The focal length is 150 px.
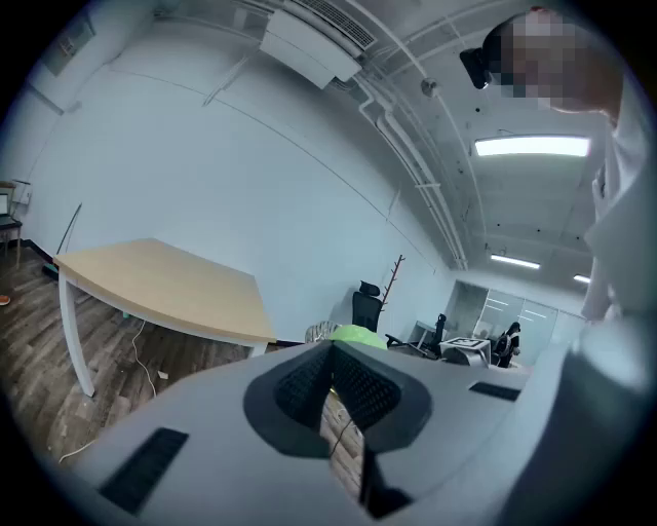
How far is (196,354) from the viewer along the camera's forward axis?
36.31 inches

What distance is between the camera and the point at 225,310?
0.583 metres

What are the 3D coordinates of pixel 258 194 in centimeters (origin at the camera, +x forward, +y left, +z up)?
(126.2, 63.9, 61.9)

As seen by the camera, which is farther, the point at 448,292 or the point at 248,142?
the point at 448,292

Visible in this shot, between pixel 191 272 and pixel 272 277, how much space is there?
788 millimetres

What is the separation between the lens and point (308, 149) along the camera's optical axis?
4.571 ft

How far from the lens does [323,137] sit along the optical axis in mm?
1440

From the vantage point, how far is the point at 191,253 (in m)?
1.061

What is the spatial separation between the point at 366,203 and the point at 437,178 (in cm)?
163.7

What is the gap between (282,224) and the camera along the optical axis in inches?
56.51

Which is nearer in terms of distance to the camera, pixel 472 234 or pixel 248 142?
pixel 248 142

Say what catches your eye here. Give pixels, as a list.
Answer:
- vegetable (354, 334)
- table (155, 283)

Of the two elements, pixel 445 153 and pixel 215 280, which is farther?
pixel 445 153

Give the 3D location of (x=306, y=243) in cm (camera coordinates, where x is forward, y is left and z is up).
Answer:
(160.2, 23.7, 20.0)

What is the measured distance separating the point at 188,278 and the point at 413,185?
3.188 meters

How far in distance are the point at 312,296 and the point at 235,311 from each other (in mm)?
1179

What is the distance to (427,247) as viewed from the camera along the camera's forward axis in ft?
9.796

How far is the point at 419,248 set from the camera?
9.201 feet
